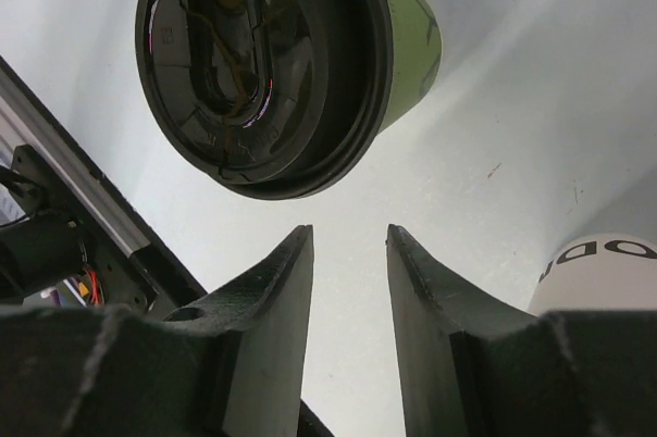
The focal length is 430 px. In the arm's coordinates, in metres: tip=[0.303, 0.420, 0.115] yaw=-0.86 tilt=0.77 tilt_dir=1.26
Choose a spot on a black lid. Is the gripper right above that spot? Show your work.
Black lid: pixel (250, 50)
Spot straight below the gripper: (431, 175)
Offset right in the image ~ -0.018 m
Offset up in the image ~ 0.060 m
Image right, in the arm's axes = (cos(yaw), sin(yaw)) = (cos(-0.86), sin(-0.86)) = (0.652, -0.758)
Image up, in the arm's axes = (-sin(yaw), cos(yaw)) = (0.758, 0.652)
Move = offset right * image right + offset up * image up = -0.018 * (0.652, -0.758) + 0.060 * (0.758, 0.652) = (0.034, 0.053) m
Target = tip + move = (0.303, 0.420) + (0.034, 0.053) = (0.337, 0.473) m
Length of the move = sqrt(0.034**2 + 0.053**2) = 0.063 m
Lined up (within 0.02 m)? 0.063 >= 0.02, so no
